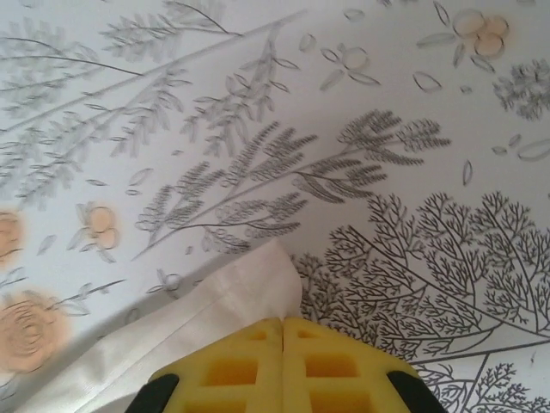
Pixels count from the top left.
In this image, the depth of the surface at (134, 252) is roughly 12.0 centimeters.
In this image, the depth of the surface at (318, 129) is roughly 11.2 centimeters.
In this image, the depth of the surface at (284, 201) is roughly 11.2 centimeters.
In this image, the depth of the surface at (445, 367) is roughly 10.0 centimeters.
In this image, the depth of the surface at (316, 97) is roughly 11.3 centimeters.
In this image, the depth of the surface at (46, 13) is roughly 13.4 centimeters.
